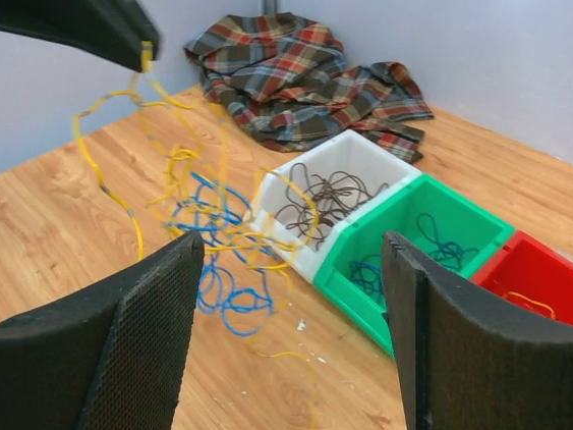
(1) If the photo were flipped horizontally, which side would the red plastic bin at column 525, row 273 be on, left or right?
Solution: Left
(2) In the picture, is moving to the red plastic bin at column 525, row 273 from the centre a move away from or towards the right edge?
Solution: Towards
